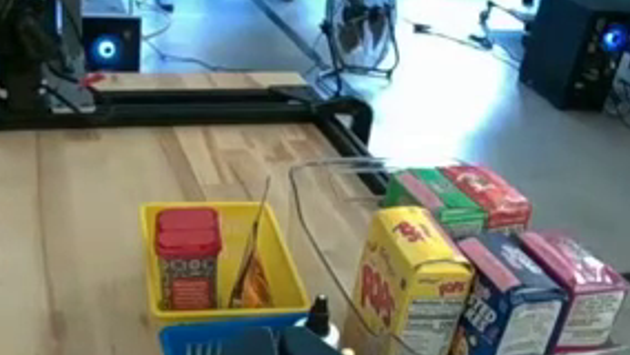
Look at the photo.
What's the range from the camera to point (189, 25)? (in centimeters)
365.6 cm
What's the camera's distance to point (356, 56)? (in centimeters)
347.8 cm
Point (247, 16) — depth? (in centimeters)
394.6 cm
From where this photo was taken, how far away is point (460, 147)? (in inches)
119.0 in
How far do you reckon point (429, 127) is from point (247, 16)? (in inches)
51.8 in
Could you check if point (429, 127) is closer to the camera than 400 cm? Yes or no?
Yes
